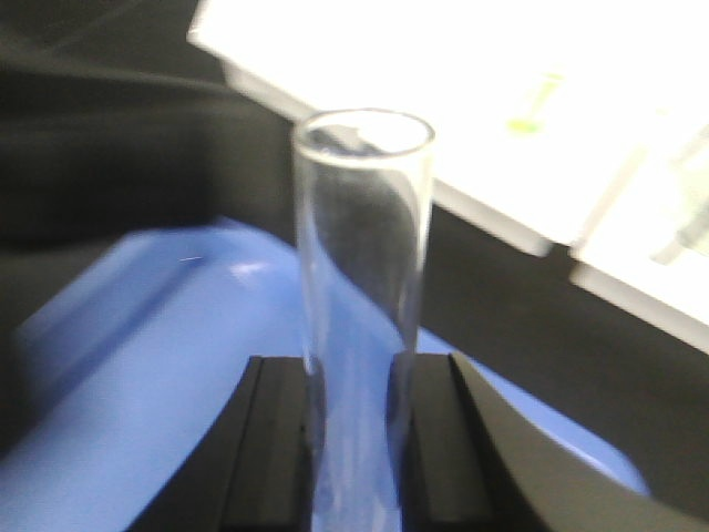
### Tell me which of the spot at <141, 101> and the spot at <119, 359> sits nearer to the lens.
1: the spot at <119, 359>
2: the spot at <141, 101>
2

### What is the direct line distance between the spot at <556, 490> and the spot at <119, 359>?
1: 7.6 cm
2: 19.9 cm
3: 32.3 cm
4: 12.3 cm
3

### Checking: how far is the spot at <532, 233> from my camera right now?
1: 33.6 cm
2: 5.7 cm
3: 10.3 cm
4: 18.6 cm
1

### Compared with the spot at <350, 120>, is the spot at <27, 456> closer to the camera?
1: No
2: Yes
1

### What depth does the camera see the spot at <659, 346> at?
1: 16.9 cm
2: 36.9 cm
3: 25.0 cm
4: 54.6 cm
2

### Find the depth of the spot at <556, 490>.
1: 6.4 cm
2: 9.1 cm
1

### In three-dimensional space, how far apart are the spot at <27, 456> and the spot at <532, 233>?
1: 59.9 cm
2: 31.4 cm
2

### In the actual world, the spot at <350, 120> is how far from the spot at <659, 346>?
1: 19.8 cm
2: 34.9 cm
2

